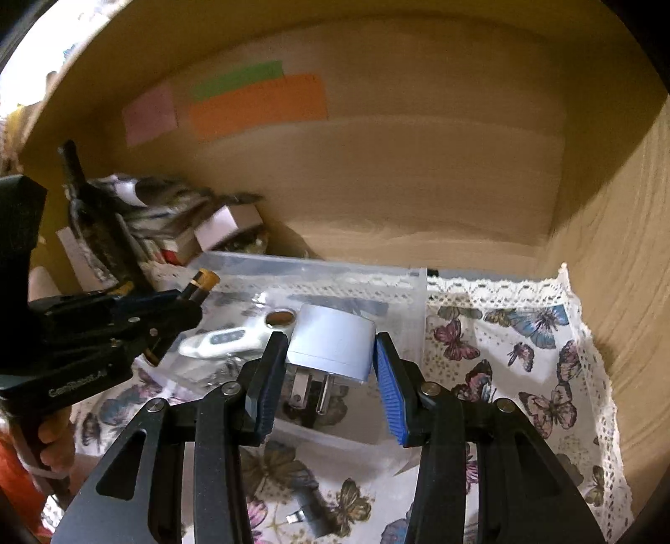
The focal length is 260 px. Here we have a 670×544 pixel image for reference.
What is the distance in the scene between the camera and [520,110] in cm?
19.3

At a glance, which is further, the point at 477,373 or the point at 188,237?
the point at 188,237

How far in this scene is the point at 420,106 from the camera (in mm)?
236

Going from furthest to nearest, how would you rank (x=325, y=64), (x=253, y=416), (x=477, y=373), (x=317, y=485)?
(x=325, y=64)
(x=477, y=373)
(x=317, y=485)
(x=253, y=416)

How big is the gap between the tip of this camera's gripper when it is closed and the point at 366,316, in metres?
0.159

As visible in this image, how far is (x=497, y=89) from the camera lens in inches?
7.46

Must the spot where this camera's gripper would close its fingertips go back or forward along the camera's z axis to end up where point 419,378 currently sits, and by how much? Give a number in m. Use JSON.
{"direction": "back", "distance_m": 0.045}

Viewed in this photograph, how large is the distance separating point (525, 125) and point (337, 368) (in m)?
0.338

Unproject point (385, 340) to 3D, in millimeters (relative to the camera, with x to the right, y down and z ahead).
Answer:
(25, 27, 109)

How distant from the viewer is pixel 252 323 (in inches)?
9.77

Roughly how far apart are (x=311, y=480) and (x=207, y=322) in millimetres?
225

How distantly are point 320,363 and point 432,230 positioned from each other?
28.9 cm

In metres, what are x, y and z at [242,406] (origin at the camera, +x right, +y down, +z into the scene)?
(-0.028, 0.042, 0.073)

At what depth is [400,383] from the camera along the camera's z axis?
81 mm

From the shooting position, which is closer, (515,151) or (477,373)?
(477,373)

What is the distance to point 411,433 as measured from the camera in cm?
6.2

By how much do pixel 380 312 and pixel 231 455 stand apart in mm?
249

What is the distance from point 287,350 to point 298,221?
29.0 centimetres

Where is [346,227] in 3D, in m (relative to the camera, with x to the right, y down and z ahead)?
(0.025, -0.072, 0.360)

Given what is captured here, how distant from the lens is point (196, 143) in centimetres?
32.1

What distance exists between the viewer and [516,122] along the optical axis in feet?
0.673

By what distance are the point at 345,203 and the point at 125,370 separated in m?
0.313

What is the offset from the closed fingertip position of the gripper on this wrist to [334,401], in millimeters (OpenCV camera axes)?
(4, 70, 77)

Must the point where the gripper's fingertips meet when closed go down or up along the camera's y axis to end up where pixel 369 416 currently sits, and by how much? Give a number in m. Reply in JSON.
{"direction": "down", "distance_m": 0.079}

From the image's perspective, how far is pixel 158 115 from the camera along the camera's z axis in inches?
11.55

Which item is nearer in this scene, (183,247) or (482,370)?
(482,370)

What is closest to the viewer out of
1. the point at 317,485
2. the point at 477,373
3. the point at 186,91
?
the point at 317,485
